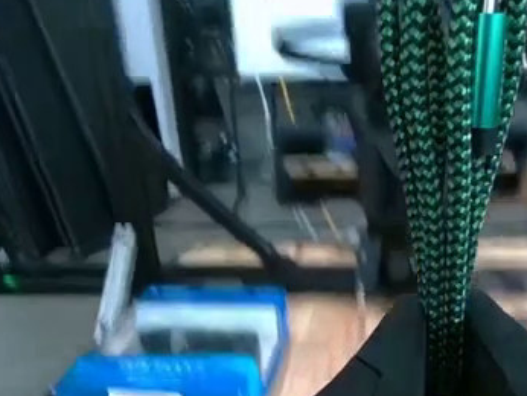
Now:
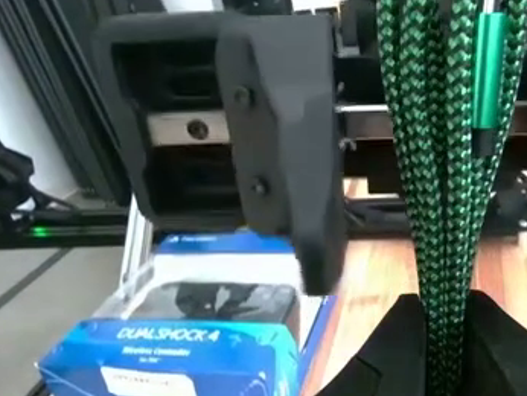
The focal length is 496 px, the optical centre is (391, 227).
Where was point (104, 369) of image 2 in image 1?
[109, 388]
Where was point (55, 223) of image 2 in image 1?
[26, 272]
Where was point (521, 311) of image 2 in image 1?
hidden
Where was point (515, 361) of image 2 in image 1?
on the gripper
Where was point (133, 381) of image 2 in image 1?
out of view
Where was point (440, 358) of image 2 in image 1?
on the gripper
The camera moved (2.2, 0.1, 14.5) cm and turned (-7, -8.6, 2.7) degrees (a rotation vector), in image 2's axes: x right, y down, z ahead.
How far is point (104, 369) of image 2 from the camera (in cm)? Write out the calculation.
In image 1: (109, 388)
Lens distortion: small
Corrected for the turn = (109, 388) rotated by (7, 8.6, -2.7) degrees = (213, 325)
Shift in x = 213 − 104 = 109 px
Pixels from centre = 213 − 391 = -178 px
Depth = (focal length × move right − pixels from centre × move ahead) / shift = (496 × 2.2 − (-178) × 14.5) / 109 = (1091.2 − (-2581)) / 109 = 3672.2 / 109 = 33.7 cm
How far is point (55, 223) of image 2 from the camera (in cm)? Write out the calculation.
In image 1: (26, 272)
Lens distortion: too large to triangulate
Estimated depth ≈ 64.0 cm
